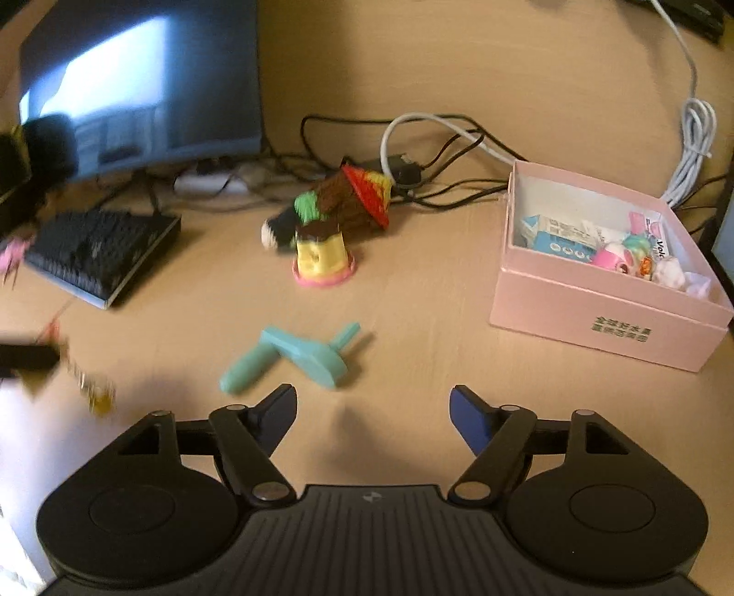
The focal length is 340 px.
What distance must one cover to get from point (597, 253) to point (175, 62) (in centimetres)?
47.6

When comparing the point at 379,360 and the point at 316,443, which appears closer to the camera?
the point at 316,443

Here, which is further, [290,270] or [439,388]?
[290,270]

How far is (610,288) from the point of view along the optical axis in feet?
0.591

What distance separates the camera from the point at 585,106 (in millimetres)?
277

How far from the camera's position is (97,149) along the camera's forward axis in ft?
1.353

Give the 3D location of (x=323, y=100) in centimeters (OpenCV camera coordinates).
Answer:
(-4.7, -29.4, 39.7)

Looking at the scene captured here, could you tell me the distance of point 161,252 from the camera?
356mm

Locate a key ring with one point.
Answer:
(97, 394)

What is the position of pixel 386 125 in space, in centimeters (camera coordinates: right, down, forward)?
(3.6, -24.9, 39.6)

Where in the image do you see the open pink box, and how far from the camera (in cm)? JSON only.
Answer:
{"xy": [597, 321], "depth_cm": 19.7}

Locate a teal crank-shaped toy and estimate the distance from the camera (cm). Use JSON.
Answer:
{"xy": [298, 355], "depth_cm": 21.8}

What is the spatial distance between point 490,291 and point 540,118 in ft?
0.791

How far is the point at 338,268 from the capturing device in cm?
29.0

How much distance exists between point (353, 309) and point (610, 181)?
36.1 cm

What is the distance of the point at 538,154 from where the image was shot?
0.344 m

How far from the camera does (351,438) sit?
19.1 cm

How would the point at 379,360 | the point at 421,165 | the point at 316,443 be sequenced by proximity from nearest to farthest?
the point at 316,443 → the point at 379,360 → the point at 421,165

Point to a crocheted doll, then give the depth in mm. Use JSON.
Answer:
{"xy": [340, 202], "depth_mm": 305}

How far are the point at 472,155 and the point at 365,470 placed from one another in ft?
1.259

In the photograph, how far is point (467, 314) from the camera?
0.253 meters
